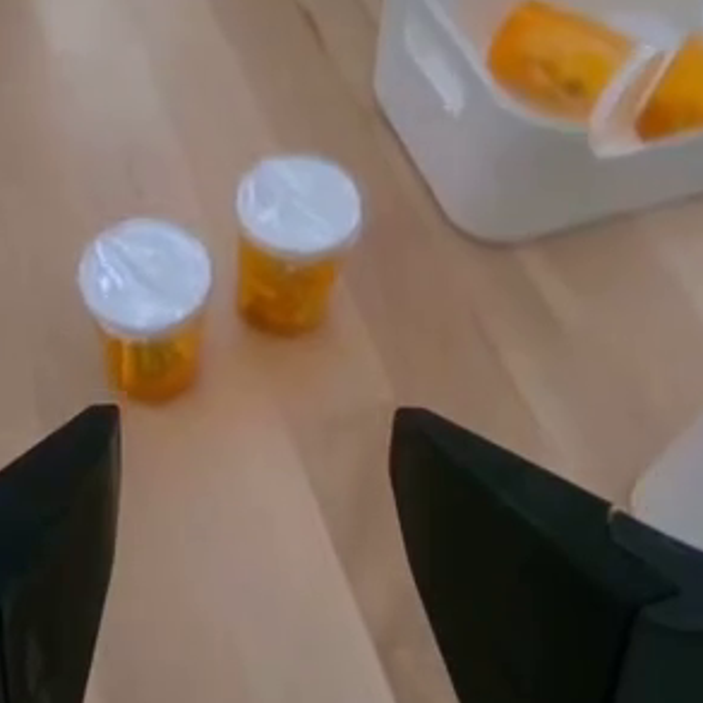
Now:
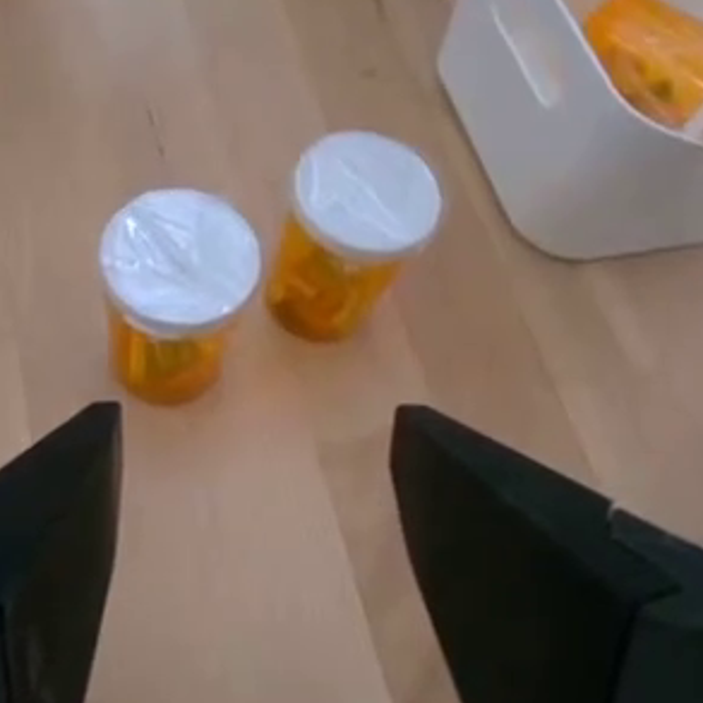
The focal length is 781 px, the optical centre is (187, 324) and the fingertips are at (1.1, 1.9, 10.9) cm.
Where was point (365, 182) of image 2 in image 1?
[293, 196]
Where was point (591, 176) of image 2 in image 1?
[500, 170]
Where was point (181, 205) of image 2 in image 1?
[140, 231]
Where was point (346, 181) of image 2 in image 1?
[278, 197]
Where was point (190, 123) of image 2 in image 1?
[158, 161]
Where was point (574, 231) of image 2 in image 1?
[497, 217]
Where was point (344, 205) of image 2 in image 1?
[278, 217]
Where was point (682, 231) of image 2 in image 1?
[599, 206]
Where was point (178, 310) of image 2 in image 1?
[147, 319]
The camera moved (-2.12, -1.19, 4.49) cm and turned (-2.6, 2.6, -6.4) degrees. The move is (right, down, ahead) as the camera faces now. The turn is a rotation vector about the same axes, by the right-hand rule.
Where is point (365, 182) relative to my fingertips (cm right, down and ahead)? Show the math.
In image 1: (293, 196)
Lens distortion: small
Without the rotation = (293, 196) rotated by (2.6, -2.6, 6.4) degrees = (273, 171)
Disparity in x = 273 - 365 = -92 px
Pixels from centre = 273 - 187 = 86 px
Depth = (focal length * move right - pixels from centre * move ahead) / disparity = (781 * (-2.12) - 86 * 4.49) / (-92) = (-1655.72 - 386.14) / (-92) = -2041.86 / (-92) = 22.2 cm
Right of the camera = (x - centre x) * depth / focal length = (365 - 187) * 22.2 / 781 = 5.1 cm
Down from the camera = (y - centre y) * depth / focal length = (182 - 324) * 22.2 / 781 = -4.0 cm
Offset = (right, down, depth) - fingertips = (5.1, -4.0, 22.2) - (1.1, 1.9, 10.9) = (4.0, -5.9, 11.3) cm
If I closed now, would that point be between the fingertips? no
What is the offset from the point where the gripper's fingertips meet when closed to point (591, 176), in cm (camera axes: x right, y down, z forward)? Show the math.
In image 1: (500, 170)
Lens distortion: small
Without the rotation = (500, 170) rotated by (2.6, -2.6, 6.4) degrees = (479, 170)
Disparity in x = 479 - 591 = -112 px
Pixels from centre = 479 - 187 = 292 px
Depth = (focal length * move right - pixels from centre * move ahead) / disparity = (781 * (-2.12) - 292 * 4.49) / (-112) = (-1655.72 - 1311.08) / (-112) = -2966.8 / (-112) = 26.5 cm
Right of the camera = (x - centre x) * depth / focal length = (591 - 187) * 26.5 / 781 = 13.7 cm
Down from the camera = (y - centre y) * depth / focal length = (176 - 324) * 26.5 / 781 = -5.0 cm
Offset = (right, down, depth) - fingertips = (13.7, -5.0, 26.5) - (1.1, 1.9, 10.9) = (12.6, -6.9, 15.6) cm
If I closed now, would that point be between the fingertips? no
